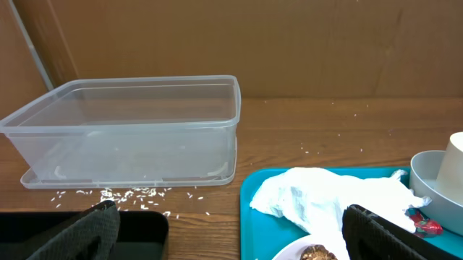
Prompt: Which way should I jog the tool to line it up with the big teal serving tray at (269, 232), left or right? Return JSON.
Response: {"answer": "right"}

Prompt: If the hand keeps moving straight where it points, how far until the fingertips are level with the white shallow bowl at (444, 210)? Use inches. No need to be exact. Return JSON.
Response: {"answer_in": 5}

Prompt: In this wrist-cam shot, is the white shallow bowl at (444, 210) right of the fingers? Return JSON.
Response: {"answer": true}

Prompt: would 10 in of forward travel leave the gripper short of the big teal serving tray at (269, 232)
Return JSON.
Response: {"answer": false}

